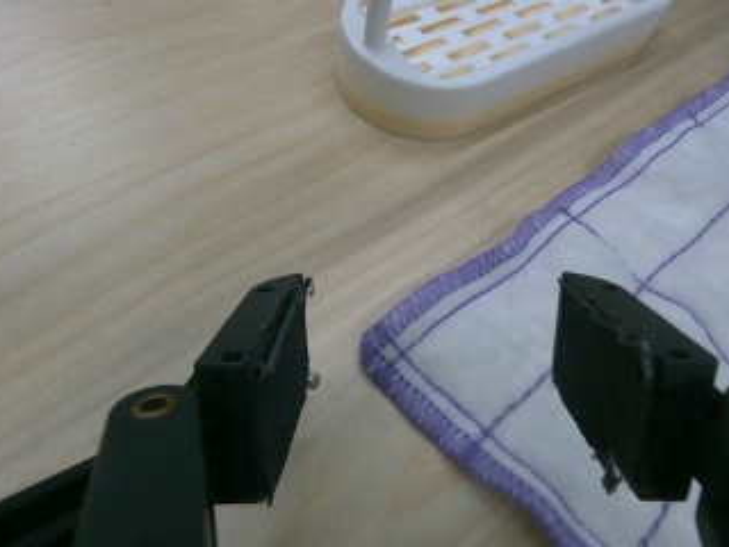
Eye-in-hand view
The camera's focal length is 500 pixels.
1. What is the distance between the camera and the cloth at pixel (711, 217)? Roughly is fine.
Approx. 0.18 m.
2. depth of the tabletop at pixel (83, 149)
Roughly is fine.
Approx. 0.17 m.
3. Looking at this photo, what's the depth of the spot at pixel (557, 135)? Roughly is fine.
Approx. 0.19 m.
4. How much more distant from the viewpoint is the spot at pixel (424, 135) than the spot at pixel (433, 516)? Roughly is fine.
Approx. 0.06 m.
